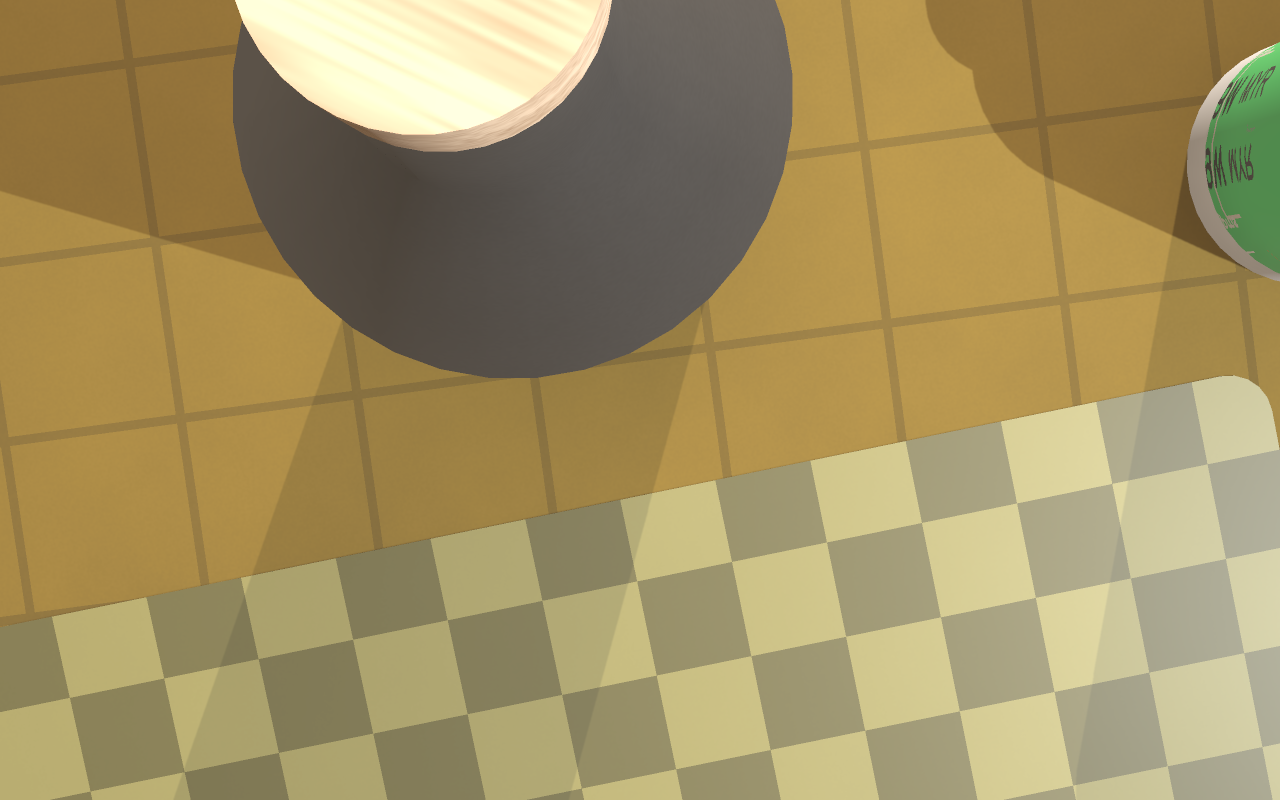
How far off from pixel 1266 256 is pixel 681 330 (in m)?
0.130

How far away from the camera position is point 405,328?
262 millimetres

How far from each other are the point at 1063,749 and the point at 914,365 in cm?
9.5

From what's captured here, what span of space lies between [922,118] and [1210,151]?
6.4 centimetres

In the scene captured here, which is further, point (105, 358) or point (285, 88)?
point (105, 358)

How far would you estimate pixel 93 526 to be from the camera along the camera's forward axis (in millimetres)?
459

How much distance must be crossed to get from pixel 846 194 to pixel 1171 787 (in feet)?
0.513

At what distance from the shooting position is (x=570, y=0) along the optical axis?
155mm

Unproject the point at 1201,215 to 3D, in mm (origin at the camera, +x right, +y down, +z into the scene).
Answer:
(128, -42, 453)

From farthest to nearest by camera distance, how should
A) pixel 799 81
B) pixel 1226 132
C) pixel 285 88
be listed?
pixel 799 81, pixel 1226 132, pixel 285 88

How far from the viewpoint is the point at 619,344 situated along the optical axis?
0.267 meters

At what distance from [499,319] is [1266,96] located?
0.214m

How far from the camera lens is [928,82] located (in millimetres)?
455

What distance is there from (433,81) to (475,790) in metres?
0.328

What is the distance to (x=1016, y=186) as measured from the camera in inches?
17.94

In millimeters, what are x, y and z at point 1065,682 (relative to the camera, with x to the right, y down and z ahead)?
(98, 65, 460)

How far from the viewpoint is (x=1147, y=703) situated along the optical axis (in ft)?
1.511

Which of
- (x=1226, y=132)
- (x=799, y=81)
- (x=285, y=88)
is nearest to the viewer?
(x=285, y=88)

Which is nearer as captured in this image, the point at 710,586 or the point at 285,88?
the point at 285,88

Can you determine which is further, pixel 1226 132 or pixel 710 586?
pixel 710 586

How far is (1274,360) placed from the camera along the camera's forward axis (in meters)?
0.457

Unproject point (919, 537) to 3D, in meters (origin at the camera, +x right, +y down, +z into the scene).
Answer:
(0.064, 0.032, 0.459)

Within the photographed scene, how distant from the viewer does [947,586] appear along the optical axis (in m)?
0.459
